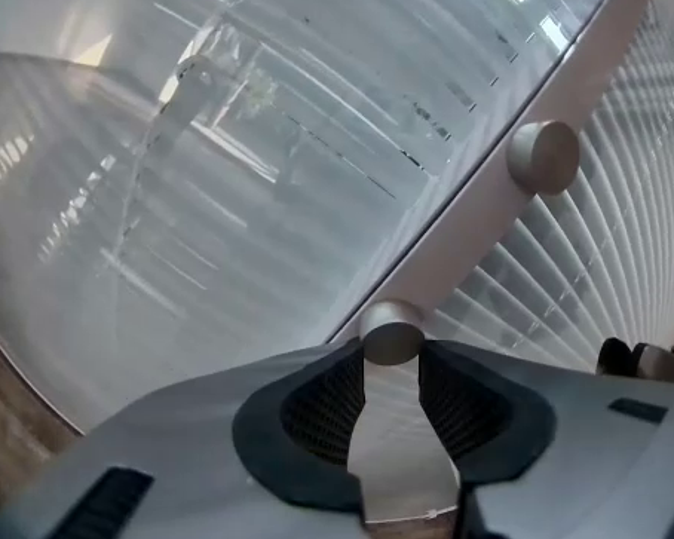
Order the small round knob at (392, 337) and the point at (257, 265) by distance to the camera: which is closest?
small round knob at (392, 337)
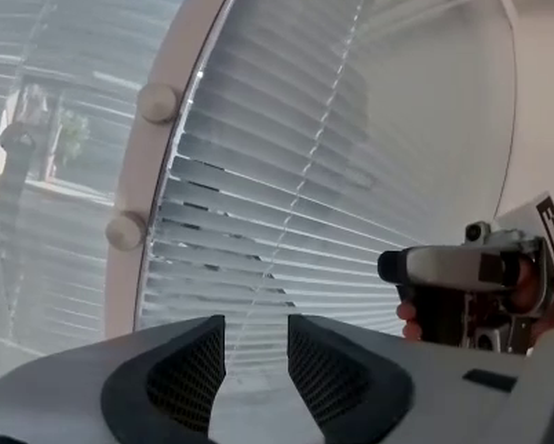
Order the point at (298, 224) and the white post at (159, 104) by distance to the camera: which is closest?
white post at (159, 104)
